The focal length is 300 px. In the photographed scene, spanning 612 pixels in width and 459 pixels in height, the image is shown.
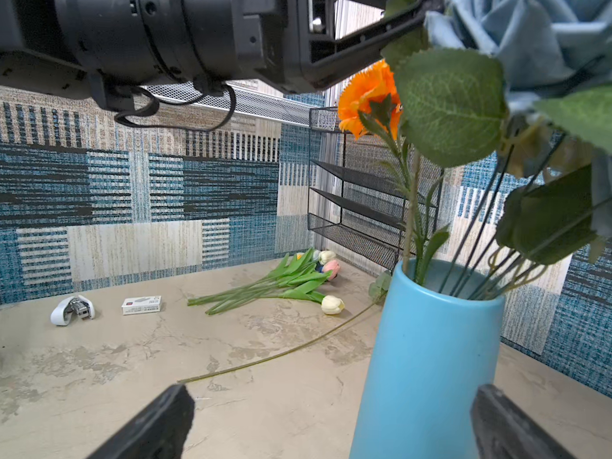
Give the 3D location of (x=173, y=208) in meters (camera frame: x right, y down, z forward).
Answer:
(-0.307, -0.045, 0.736)

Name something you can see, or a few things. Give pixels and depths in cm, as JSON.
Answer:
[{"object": "blue vase", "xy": [422, 363], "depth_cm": 17.5}, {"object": "small white box", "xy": [141, 305], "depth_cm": 54.9}, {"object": "orange marigold", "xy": [366, 95], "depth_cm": 23.6}]

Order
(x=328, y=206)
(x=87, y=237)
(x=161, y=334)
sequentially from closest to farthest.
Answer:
(x=161, y=334) < (x=87, y=237) < (x=328, y=206)

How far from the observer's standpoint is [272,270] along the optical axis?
765 mm

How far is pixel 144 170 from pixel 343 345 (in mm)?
548

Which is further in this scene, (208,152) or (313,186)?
(313,186)

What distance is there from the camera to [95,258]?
67.5 cm

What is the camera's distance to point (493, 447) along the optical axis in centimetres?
7.9

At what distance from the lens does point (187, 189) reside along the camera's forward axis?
743 mm

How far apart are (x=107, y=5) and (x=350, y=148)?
72.0 cm

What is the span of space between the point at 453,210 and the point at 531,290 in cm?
20.6

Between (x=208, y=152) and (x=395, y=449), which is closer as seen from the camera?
(x=395, y=449)

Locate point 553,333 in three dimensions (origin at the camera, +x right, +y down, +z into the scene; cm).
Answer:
(43.6, 17.2, 48.4)

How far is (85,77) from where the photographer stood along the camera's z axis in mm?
183

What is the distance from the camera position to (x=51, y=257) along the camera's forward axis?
2.084ft

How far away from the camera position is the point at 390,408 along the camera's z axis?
19.3 centimetres

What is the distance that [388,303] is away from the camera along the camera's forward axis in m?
0.203

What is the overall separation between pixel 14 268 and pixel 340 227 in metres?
0.709
